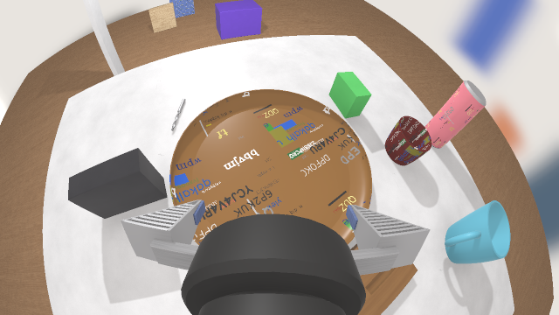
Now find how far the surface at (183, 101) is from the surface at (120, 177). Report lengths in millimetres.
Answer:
172 millimetres
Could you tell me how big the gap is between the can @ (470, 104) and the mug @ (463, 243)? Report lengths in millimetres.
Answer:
134 millimetres
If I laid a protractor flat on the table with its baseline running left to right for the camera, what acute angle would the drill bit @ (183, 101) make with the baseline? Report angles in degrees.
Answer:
90 deg
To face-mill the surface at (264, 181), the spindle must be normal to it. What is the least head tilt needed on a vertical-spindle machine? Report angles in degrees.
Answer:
0 deg
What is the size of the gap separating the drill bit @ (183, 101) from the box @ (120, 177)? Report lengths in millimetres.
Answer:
72 millimetres
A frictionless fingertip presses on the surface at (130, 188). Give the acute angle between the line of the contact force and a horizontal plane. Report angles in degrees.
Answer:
0 deg
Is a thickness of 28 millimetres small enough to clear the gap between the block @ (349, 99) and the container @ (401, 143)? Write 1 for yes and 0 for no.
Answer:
1
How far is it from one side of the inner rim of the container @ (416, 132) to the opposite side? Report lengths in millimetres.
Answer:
56 millimetres
